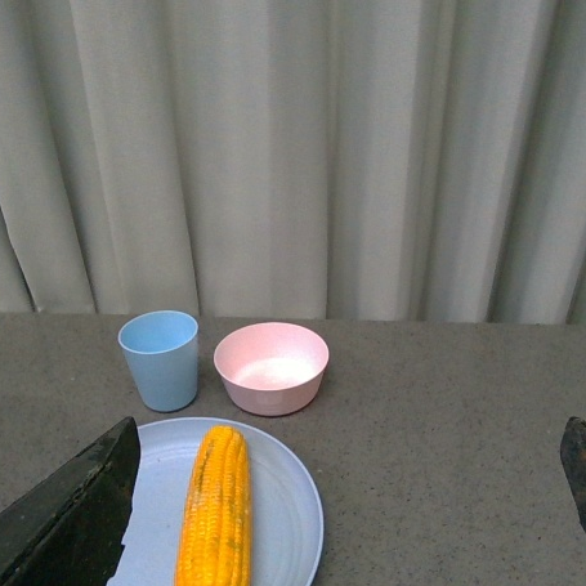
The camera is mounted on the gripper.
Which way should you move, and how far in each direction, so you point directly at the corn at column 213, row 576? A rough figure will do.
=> 6 cm to the left; 23 cm down.
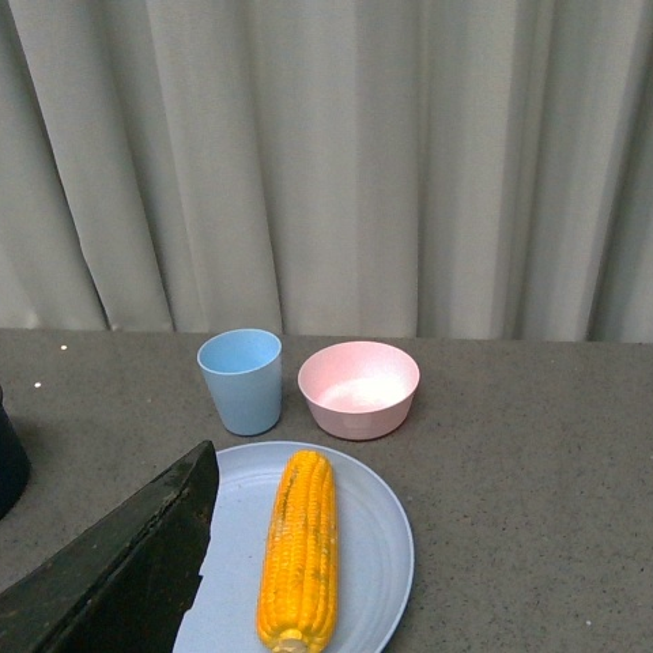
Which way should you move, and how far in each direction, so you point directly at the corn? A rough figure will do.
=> 6 cm to the left; 23 cm down.
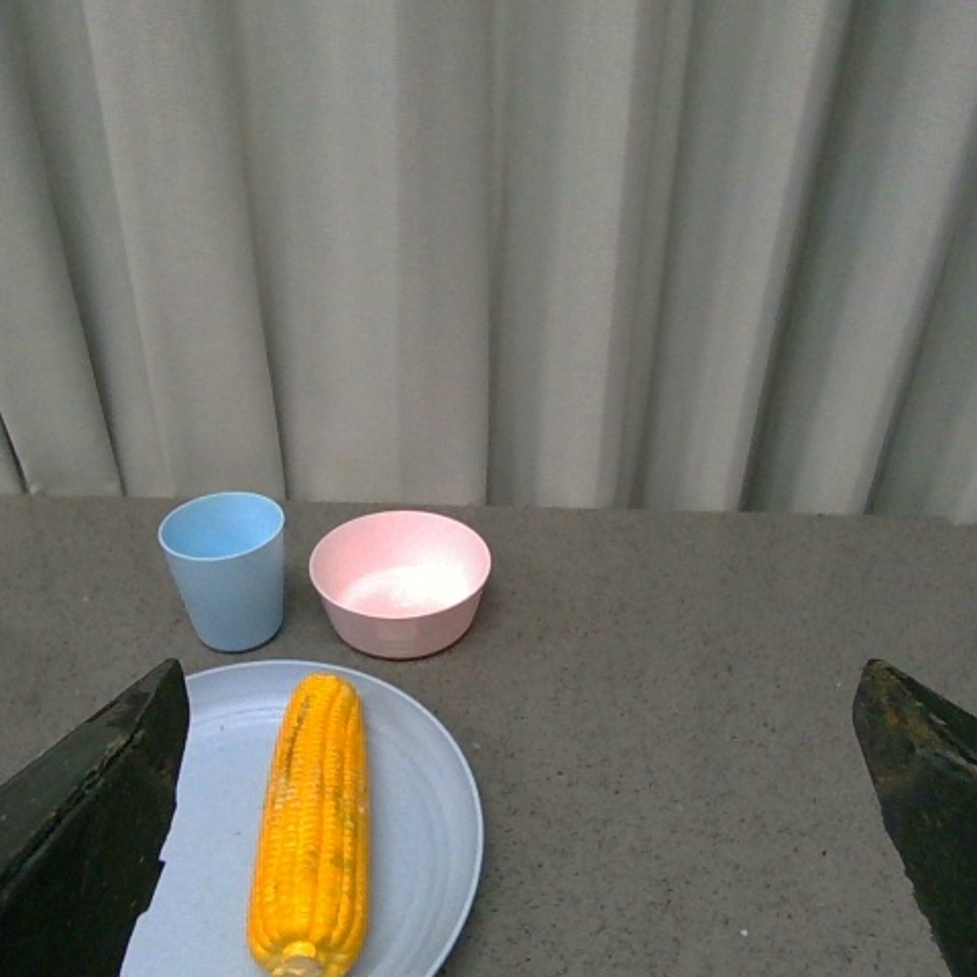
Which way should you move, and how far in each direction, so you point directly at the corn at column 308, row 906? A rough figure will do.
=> 6 cm to the left; 23 cm down.
